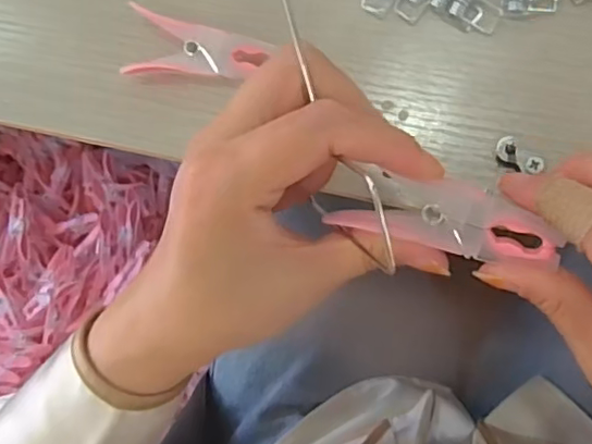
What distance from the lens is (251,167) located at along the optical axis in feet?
0.664

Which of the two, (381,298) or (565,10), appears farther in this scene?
(381,298)

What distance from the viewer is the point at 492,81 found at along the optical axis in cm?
29.5

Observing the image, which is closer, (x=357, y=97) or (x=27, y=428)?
(x=357, y=97)

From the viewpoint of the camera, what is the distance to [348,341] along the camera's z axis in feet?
1.619

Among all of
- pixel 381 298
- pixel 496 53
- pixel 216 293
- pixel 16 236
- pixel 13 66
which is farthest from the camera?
pixel 16 236

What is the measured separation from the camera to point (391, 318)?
502mm

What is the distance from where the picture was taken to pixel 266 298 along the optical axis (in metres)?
0.228

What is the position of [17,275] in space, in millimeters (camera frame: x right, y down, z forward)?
(-338, 66, 820)

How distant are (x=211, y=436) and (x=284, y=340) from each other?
0.295ft

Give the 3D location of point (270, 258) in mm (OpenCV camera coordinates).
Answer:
(-9, 12, 221)

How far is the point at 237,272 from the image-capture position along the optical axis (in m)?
0.219

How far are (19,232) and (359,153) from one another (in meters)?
0.715

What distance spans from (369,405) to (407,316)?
0.083 meters

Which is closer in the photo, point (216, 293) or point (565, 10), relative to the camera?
point (216, 293)

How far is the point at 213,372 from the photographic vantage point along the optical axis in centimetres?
54.4

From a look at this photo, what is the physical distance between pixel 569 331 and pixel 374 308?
0.293m

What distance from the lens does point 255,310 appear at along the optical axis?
230 millimetres

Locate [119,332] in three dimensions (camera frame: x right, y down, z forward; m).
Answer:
(-0.068, 0.043, 0.255)

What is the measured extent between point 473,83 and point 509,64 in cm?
1.8

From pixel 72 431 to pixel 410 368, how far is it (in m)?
0.292

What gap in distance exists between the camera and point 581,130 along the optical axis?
0.934ft

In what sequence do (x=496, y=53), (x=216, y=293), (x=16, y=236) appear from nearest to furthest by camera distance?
(x=216, y=293) → (x=496, y=53) → (x=16, y=236)
